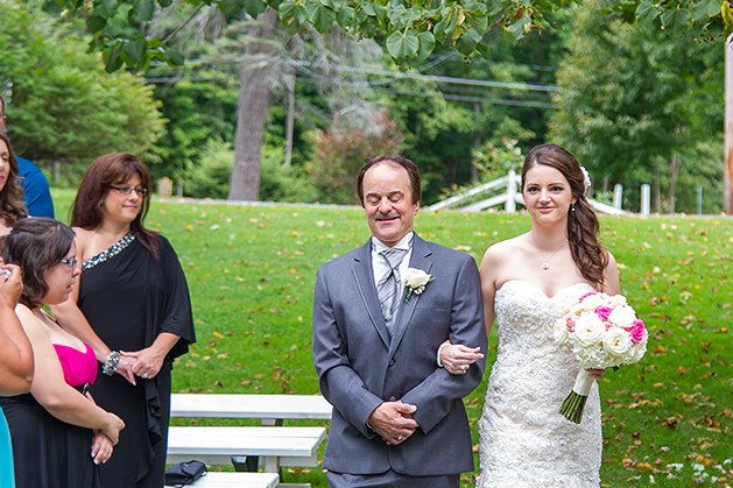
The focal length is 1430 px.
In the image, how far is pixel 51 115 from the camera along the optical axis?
108 ft

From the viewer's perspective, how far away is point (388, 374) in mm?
6202

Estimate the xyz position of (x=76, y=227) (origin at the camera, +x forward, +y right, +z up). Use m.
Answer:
(7.66, -1.54, 0.08)

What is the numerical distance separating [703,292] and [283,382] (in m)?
5.87

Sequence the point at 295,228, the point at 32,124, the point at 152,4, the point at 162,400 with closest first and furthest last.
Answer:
the point at 162,400 < the point at 152,4 < the point at 295,228 < the point at 32,124

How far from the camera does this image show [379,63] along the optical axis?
42.8m

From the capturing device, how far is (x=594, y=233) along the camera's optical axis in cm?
652

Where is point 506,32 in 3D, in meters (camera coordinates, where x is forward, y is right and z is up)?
(8.81, 0.86, 1.30)

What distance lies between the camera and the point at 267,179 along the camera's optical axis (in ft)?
150

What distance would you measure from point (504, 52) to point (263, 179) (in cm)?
1353

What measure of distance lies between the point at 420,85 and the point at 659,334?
38937 mm

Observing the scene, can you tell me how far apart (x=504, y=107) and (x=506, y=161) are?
44.3 ft

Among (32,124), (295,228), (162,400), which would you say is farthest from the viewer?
(32,124)

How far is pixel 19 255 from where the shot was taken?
5.81m

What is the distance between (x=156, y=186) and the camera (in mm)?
42120

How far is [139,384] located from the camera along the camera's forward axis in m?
7.47

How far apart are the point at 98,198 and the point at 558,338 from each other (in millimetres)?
2693

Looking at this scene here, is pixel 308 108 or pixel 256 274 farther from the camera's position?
pixel 308 108

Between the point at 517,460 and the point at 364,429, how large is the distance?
0.71 meters

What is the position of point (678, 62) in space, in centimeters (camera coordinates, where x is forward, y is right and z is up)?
(2807, 616, 359)

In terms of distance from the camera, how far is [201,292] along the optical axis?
639 inches

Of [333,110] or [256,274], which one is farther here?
[333,110]

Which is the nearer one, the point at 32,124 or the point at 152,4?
the point at 152,4
